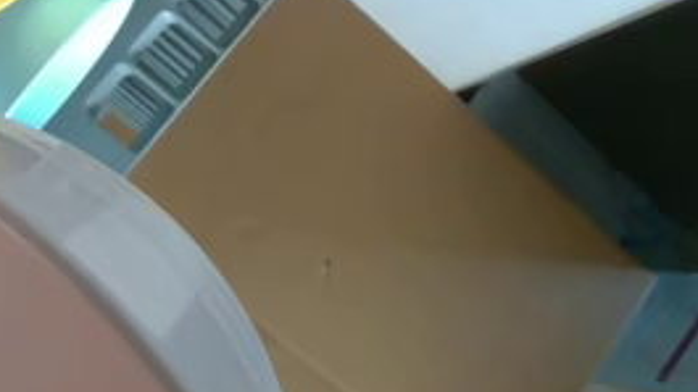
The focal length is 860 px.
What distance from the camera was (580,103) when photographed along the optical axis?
5.439ft

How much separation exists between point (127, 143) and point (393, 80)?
2.369ft

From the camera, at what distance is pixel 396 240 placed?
46.33 inches

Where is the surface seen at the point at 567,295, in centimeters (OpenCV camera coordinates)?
(31.5, 14.7, 126.3)

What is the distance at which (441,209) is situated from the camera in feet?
3.934

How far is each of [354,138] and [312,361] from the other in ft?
0.998

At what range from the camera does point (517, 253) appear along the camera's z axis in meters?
1.238

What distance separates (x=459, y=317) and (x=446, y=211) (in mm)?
149

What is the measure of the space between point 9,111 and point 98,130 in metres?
0.145

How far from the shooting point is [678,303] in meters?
2.051

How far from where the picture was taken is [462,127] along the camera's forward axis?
1.213m

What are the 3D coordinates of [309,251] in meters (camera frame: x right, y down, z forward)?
(-0.054, 0.074, 1.133)

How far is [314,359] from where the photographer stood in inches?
44.75

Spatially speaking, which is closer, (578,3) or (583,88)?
(578,3)

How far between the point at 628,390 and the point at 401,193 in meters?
1.477

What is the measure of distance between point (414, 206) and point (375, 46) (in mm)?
222

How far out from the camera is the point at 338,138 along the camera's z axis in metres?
1.149

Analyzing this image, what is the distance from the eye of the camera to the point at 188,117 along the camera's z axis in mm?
1085

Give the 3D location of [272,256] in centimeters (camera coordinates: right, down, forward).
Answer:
(-10.1, 8.0, 111.5)
